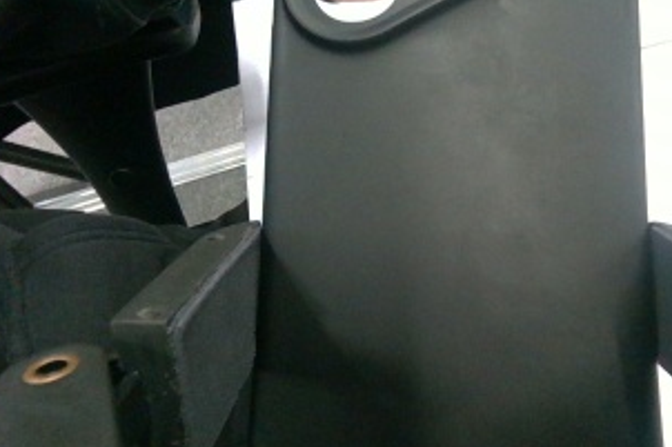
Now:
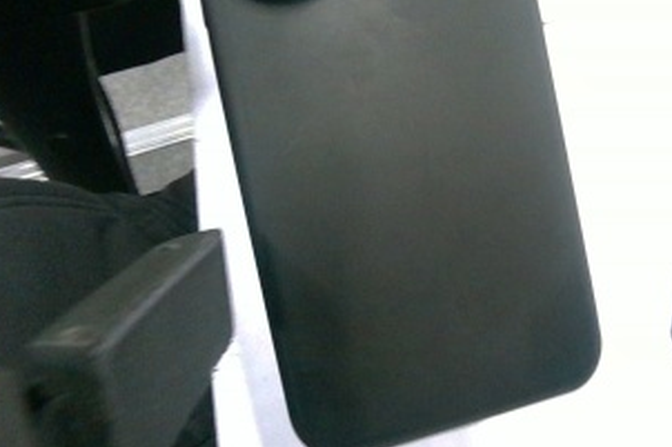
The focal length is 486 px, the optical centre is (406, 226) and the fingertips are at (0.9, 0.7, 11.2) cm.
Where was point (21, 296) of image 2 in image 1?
[95, 324]
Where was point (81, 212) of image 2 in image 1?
[145, 244]
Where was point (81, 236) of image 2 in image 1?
[145, 267]
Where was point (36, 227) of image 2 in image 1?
[109, 259]
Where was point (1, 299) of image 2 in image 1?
[79, 326]
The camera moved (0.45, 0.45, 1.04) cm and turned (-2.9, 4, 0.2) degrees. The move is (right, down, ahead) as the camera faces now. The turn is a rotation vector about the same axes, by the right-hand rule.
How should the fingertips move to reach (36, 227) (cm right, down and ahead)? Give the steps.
In image 1: (109, 259)
Lens distortion: small
With the camera's turn undone = (109, 259) rotated by (2.9, -4, -0.2) degrees = (61, 236)
Disparity in x = 61 - 36 = 25 px
Pixels from centre = 61 - 406 = -345 px
Depth = (focal length · move right - pixels from centre · move ahead) / disparity = (486 · 0.45 - (-345) · 1.04) / 25 = (218.7 - (-358.8)) / 25 = 577.5 / 25 = 23.1 cm
Right of the camera ≈ -17.8 cm
Down from the camera ≈ 0.1 cm
From the fingertips = (right, down, depth) - fingertips = (-17.8, 0.1, 23.1) - (0.9, 0.7, 11.2) = (-18.7, -0.6, 11.9) cm
Between the fingers? no
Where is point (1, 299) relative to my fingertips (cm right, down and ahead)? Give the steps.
In image 1: (79, 326)
Lens distortion: small
With the camera's turn undone = (79, 326) rotated by (2.9, -4, -0.2) degrees = (31, 306)
Disparity in x = 31 - 1 = 30 px
Pixels from centre = 31 - 406 = -375 px
Depth = (focal length · move right - pixels from centre · move ahead) / disparity = (486 · 0.45 - (-375) · 1.04) / 30 = (218.7 - (-390)) / 30 = 608.7 / 30 = 20.3 cm
Right of the camera ≈ -17.1 cm
Down from the camera ≈ 3.1 cm
From the fingertips = (right, down, depth) - fingertips = (-17.1, 3.1, 20.3) - (0.9, 0.7, 11.2) = (-18.0, 2.4, 9.1) cm
Between the fingers? no
